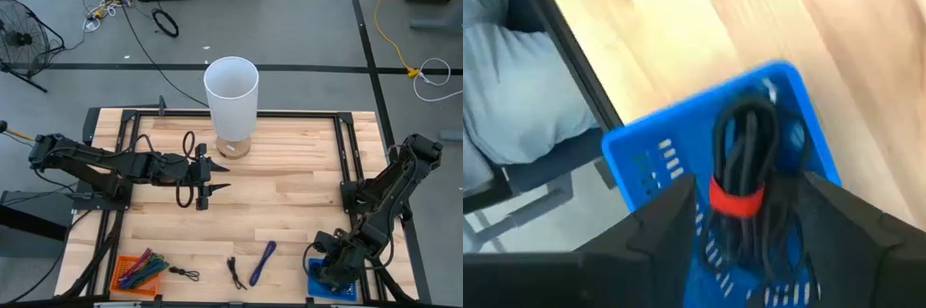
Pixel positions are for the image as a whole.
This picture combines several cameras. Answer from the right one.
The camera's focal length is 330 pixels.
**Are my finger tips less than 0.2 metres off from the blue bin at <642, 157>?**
yes

